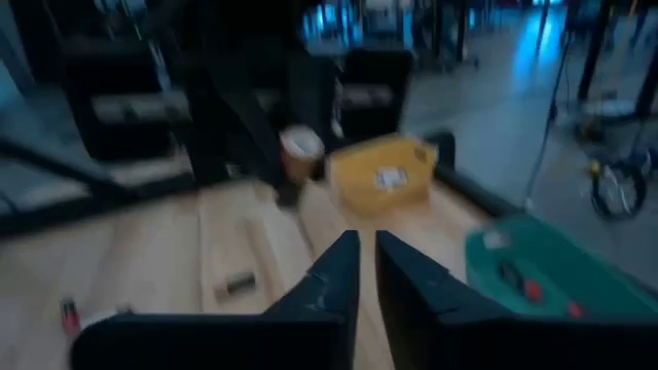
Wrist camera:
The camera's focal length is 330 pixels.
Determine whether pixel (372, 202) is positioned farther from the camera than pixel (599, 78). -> no
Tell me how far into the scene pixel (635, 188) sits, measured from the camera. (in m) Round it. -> 1.7 m
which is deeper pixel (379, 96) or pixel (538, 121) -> pixel (538, 121)
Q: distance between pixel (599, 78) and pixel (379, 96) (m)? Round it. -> 4.0 m
